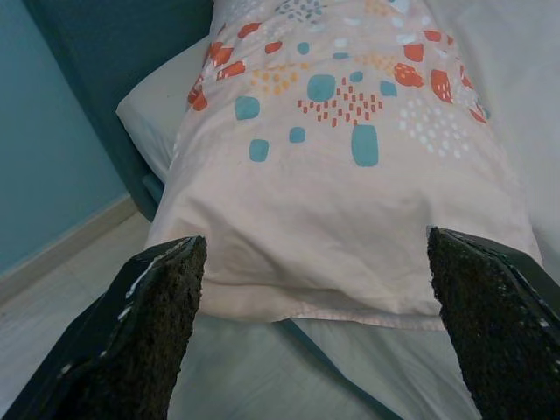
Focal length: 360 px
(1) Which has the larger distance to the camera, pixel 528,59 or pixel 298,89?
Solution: pixel 528,59
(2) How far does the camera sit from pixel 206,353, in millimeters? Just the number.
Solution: 753
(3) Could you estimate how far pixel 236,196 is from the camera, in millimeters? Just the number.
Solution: 299
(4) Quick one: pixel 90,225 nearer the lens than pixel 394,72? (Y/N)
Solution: N
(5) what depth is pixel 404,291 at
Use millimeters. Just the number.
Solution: 308
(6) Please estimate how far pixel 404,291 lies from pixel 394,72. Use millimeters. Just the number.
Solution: 201
